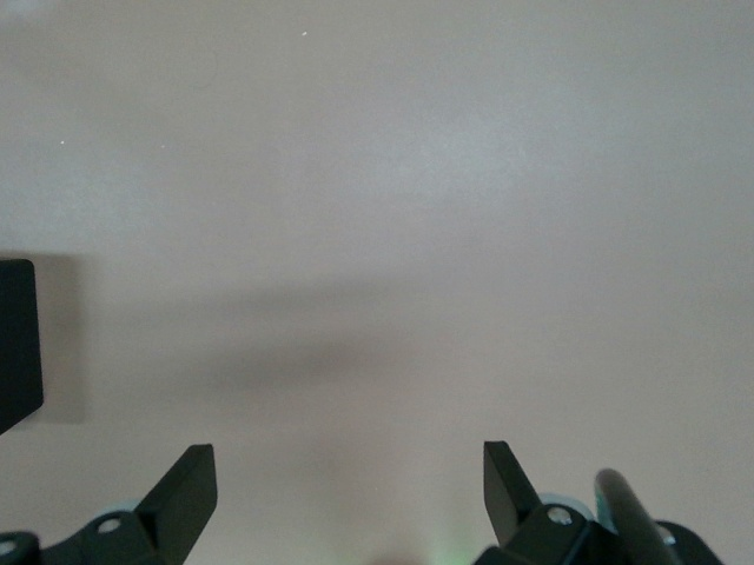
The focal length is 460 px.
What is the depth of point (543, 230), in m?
0.616
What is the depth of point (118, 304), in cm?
65.3
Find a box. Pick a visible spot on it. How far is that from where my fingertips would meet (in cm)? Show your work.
Where the fingertips would meet: at (349, 450), depth ~ 16.4 cm
Box: at (18, 341), depth ~ 61.3 cm
Ahead = object depth - fingertip depth = 61.3 - 16.4 = 44.9 cm
Right of the fingertips ~ -48.1 cm
Down from the fingertips ~ 1.9 cm
Distance = sqrt(ahead**2 + right**2 + down**2) = sqrt(44.9**2 + (-48.1)**2 + 1.9**2) = 65.8 cm
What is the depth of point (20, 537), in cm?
9.8
